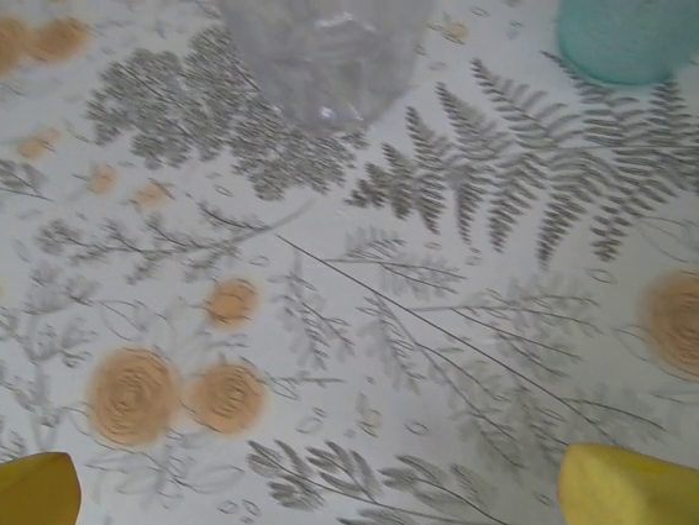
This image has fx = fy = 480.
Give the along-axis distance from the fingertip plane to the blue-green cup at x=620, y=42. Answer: Estimated 12.9 cm.
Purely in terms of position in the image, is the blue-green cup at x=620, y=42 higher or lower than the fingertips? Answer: The blue-green cup at x=620, y=42 is higher in the image.
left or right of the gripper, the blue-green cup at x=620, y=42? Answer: Right, I think.
